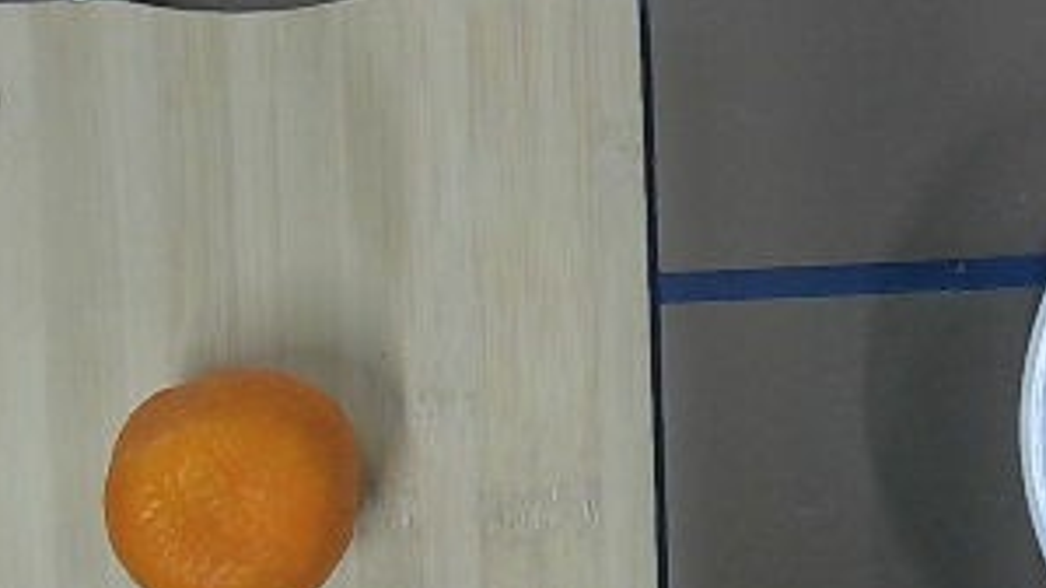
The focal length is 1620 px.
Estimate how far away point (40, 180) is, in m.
0.512
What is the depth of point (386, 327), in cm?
51.6
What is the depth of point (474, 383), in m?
0.517
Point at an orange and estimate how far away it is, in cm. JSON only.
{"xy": [232, 488], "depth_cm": 45.0}
